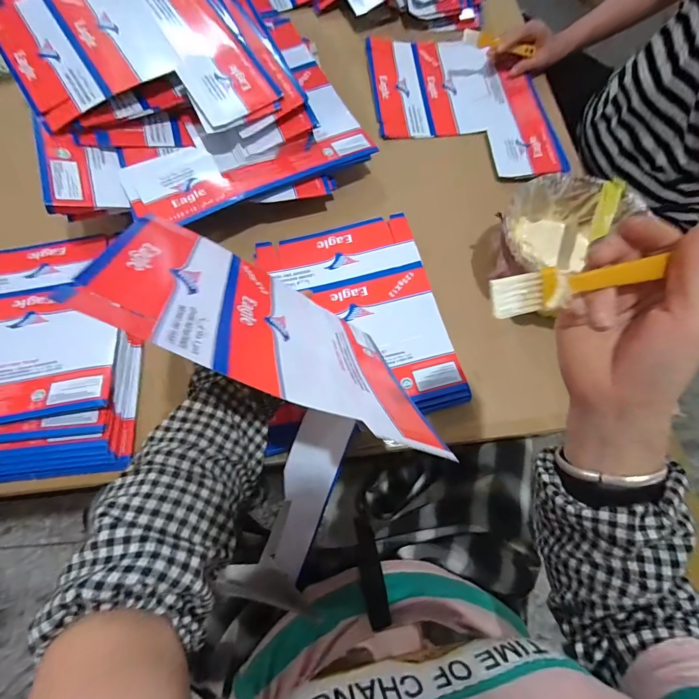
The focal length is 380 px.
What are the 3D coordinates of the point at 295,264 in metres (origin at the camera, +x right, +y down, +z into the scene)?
(-0.081, -0.128, 0.562)

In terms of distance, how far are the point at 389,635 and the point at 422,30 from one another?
98.9 centimetres

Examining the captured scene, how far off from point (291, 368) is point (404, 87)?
65.2 centimetres

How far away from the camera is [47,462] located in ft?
1.449

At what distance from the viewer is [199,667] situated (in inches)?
16.75

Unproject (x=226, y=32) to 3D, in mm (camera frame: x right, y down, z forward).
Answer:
(-174, -450, 531)

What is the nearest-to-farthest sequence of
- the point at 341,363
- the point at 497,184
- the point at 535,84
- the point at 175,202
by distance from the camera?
the point at 341,363 → the point at 175,202 → the point at 497,184 → the point at 535,84

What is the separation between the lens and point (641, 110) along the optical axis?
62.3 cm

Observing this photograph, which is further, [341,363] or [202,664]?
[202,664]

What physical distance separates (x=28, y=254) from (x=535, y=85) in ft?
2.957

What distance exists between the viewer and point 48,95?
50.5 cm

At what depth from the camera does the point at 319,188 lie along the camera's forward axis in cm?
56.3

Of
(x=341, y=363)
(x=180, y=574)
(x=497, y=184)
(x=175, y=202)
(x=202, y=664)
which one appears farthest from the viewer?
(x=497, y=184)

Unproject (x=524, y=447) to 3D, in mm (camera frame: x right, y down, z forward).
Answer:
(251, 140, 537)

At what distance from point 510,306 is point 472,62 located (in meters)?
0.756

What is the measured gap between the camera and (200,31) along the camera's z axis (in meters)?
0.529

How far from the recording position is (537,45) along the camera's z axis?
0.685 metres

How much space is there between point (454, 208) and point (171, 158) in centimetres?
43.5

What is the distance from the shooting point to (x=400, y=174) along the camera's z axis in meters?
0.632

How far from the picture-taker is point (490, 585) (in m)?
0.442

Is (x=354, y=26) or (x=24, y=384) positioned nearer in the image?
(x=24, y=384)

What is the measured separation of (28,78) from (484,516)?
0.843m

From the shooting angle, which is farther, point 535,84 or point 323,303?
point 535,84
